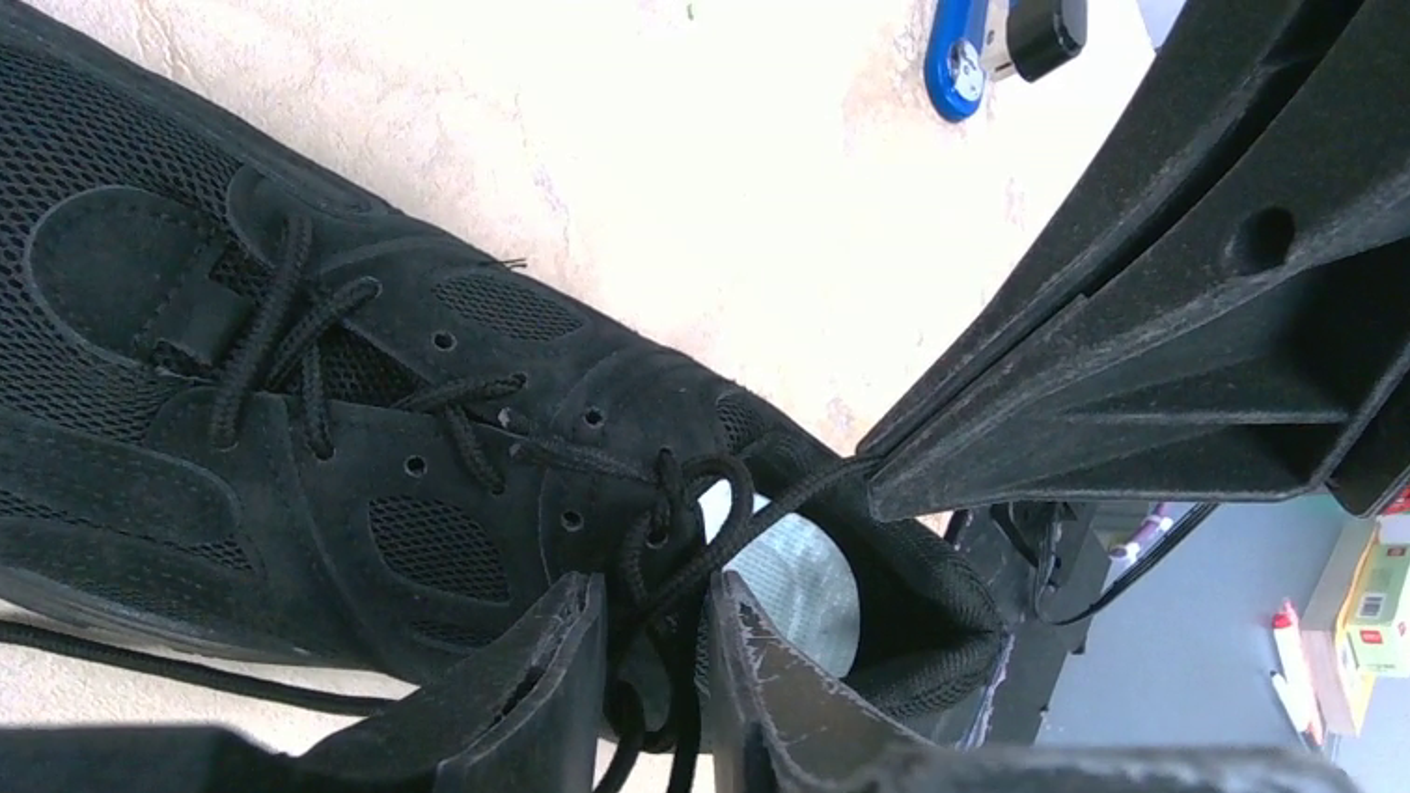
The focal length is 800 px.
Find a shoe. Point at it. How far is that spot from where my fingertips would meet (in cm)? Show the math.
Where the fingertips would meet: pixel (656, 591), depth: about 14.8 cm
Shoe: pixel (276, 437), depth: about 13.4 cm
Forward = object depth - fingertip depth = 13.4 - 14.8 = -1.4 cm
Right of the fingertips: about -6.3 cm
Down from the fingertips: about -2.8 cm
Total distance = sqrt(forward^2 + right^2 + down^2) = sqrt((-1.4)^2 + (-6.3)^2 + (-2.8)^2) = 7.0 cm
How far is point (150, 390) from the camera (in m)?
0.126
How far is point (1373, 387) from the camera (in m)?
0.123
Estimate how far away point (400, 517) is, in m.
0.146
